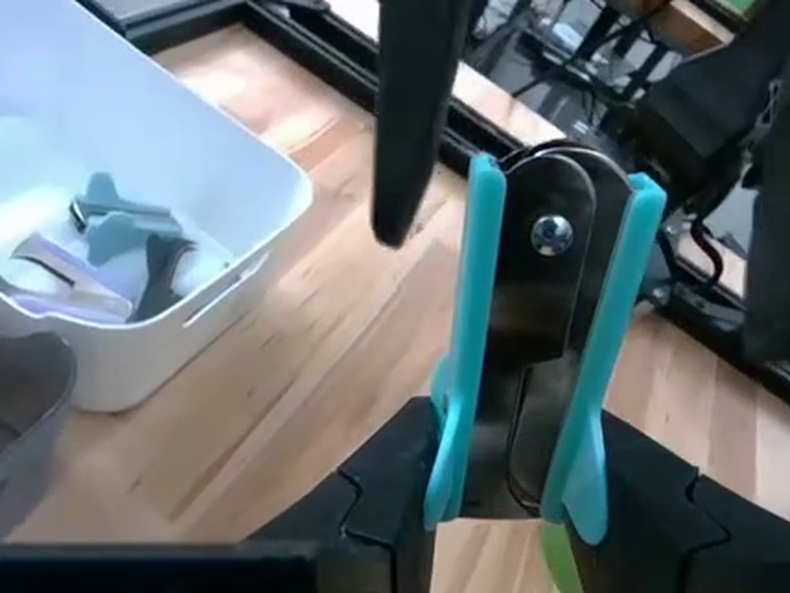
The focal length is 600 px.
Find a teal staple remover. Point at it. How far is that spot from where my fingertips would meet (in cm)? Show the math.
Where the fingertips would meet: pixel (497, 435), depth ~ 11.0 cm
Teal staple remover: pixel (562, 218), depth ~ 7.5 cm
Ahead = object depth - fingertip depth = 7.5 - 11.0 = -3.5 cm
Right of the fingertips ~ 0.5 cm
Down from the fingertips ~ -3.3 cm
Distance = sqrt(ahead**2 + right**2 + down**2) = sqrt((-3.5)**2 + 0.5**2 + (-3.3)**2) = 4.8 cm
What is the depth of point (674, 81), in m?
0.413
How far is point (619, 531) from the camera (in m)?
0.074
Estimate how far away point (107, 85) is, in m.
0.317
